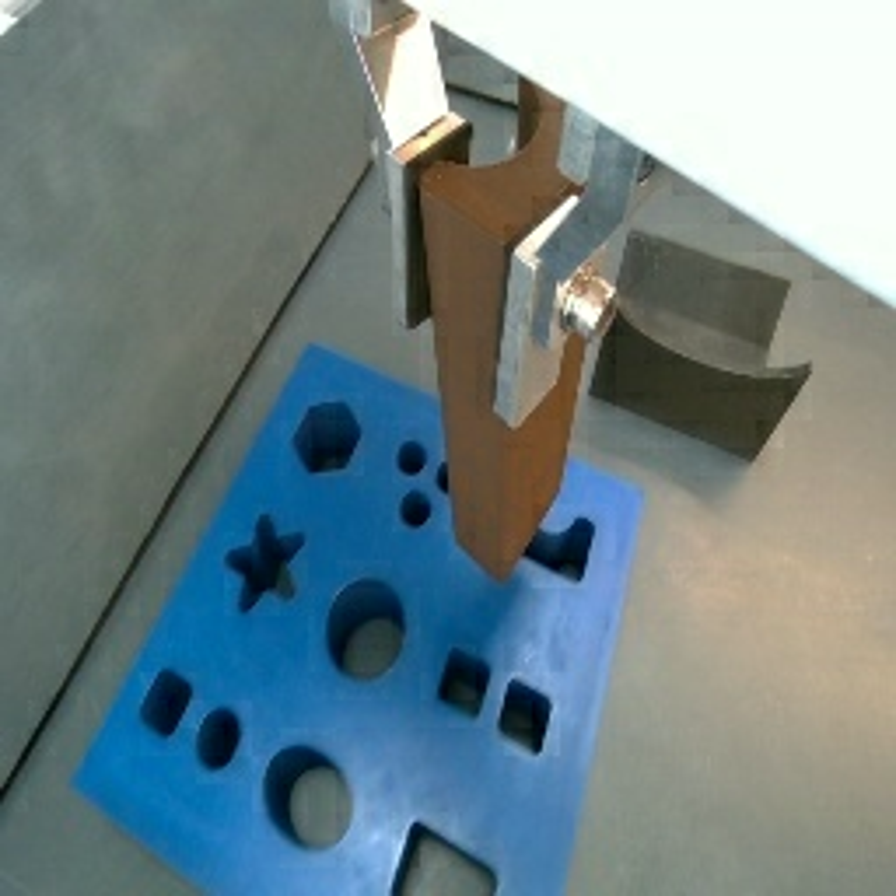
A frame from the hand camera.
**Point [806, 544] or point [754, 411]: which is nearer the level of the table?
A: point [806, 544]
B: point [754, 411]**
A

